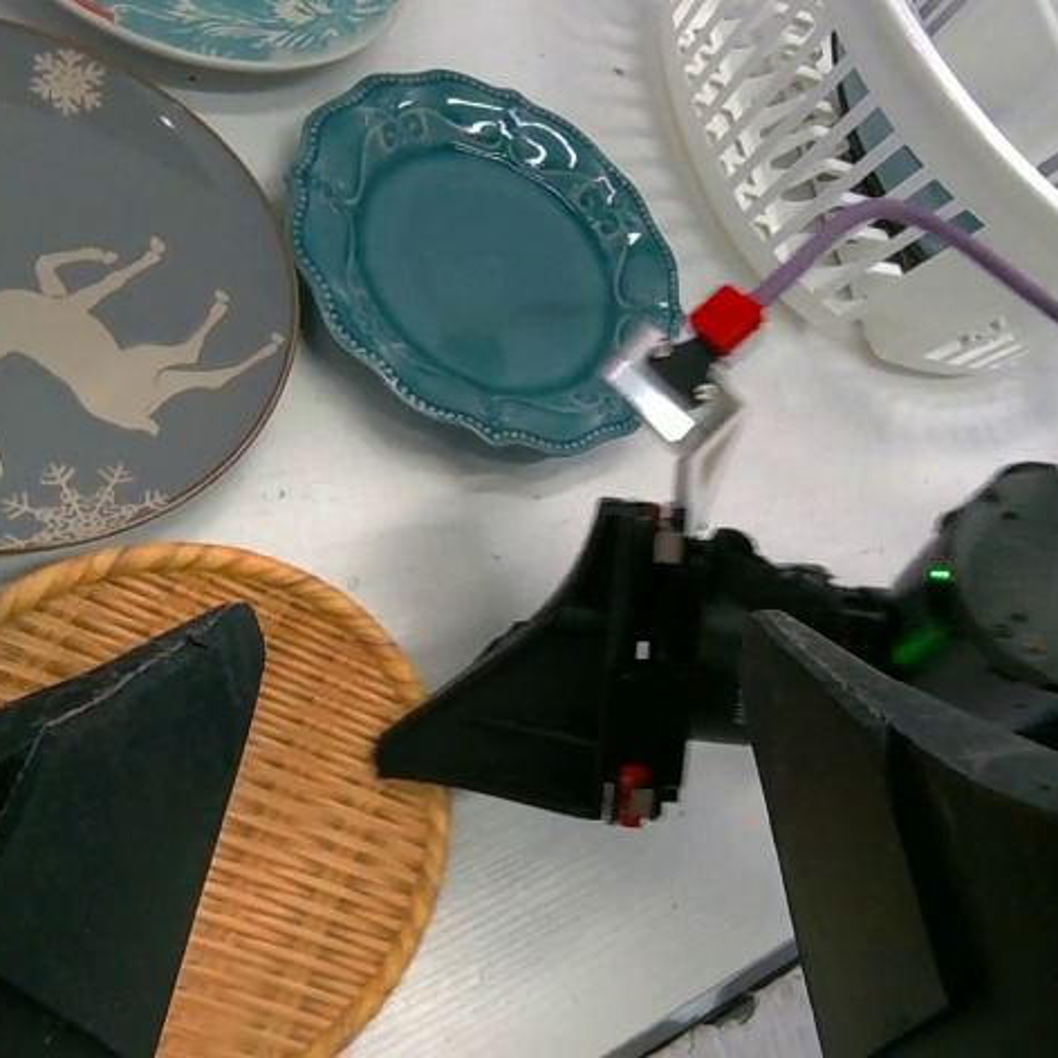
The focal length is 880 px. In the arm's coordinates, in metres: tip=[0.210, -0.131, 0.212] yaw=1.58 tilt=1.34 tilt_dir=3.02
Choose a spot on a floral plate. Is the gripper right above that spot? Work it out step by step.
Floral plate: at (218, 25)
Spot straight below the gripper: (252, 770)
Offset right in the picture ≈ -0.060 m
Offset up in the picture ≈ 0.319 m
Picture right, in the arm's axes = (cos(yaw), sin(yaw)) = (cos(1.58), sin(1.58)) = (-0.009, 1.000)
Picture up, in the arm's axes = (-sin(yaw), cos(yaw)) = (-1.000, -0.009)
Move = offset right × picture right + offset up × picture up = -0.060 × (-0.009, 1.000) + 0.319 × (-1.000, -0.009) = (-0.318, -0.063) m
Target = tip + move = (0.210, -0.131) + (-0.318, -0.063) = (-0.108, -0.194) m
Distance to move = √((-0.318)² + (-0.063)²) = 0.324 m
Lined up (within 0.02 m)? 0.324 ≥ 0.02, so no
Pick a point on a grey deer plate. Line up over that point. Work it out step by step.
Grey deer plate: at (63, 312)
Spot straight below the gripper: (252, 770)
Offset right in the picture ≈ -0.090 m
Offset up in the picture ≈ 0.159 m
Picture right, in the arm's axes = (cos(yaw), sin(yaw)) = (cos(1.58), sin(1.58)) = (-0.009, 1.000)
Picture up, in the arm's axes = (-sin(yaw), cos(yaw)) = (-1.000, -0.009)
Move = offset right × picture right + offset up × picture up = -0.090 × (-0.009, 1.000) + 0.159 × (-1.000, -0.009) = (-0.158, -0.091) m
Target = tip + move = (0.210, -0.131) + (-0.158, -0.091) = (0.052, -0.222) m
Distance to move = √((-0.158)² + (-0.091)²) = 0.182 m
Lined up to begin with (within 0.02 m)? 0.182 ≥ 0.02, so no
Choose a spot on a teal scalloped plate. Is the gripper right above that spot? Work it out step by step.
Teal scalloped plate: at (478, 252)
Spot straight below the gripper: (252, 770)
Offset right in the picture ≈ 0.074 m
Offset up in the picture ≈ 0.251 m
Picture right, in the arm's axes = (cos(yaw), sin(yaw)) = (cos(1.58), sin(1.58)) = (-0.009, 1.000)
Picture up, in the arm's axes = (-sin(yaw), cos(yaw)) = (-1.000, -0.009)
Move = offset right × picture right + offset up × picture up = 0.074 × (-0.009, 1.000) + 0.251 × (-1.000, -0.009) = (-0.252, 0.072) m
Target = tip + move = (0.210, -0.131) + (-0.252, 0.072) = (-0.042, -0.059) m
Distance to move = √((-0.252)² + 0.072²) = 0.262 m
Lined up (within 0.02 m)? 0.262 ≥ 0.02, so no
